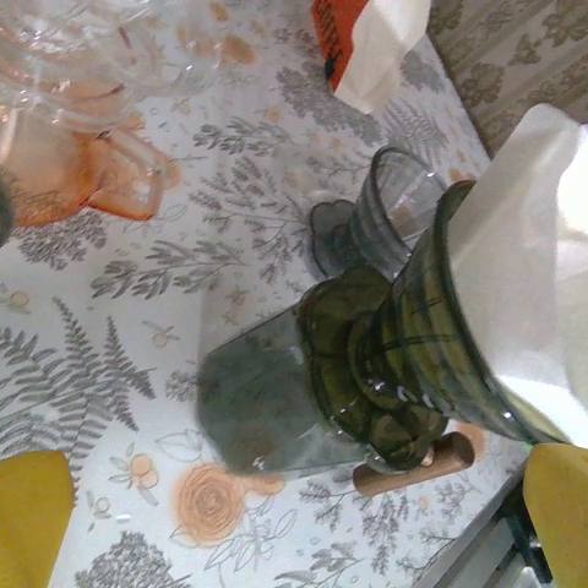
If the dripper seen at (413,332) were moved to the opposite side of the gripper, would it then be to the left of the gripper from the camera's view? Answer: yes
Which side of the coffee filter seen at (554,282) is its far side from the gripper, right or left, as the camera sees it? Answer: right
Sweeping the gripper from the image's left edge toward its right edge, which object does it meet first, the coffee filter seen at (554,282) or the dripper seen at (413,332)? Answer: the dripper
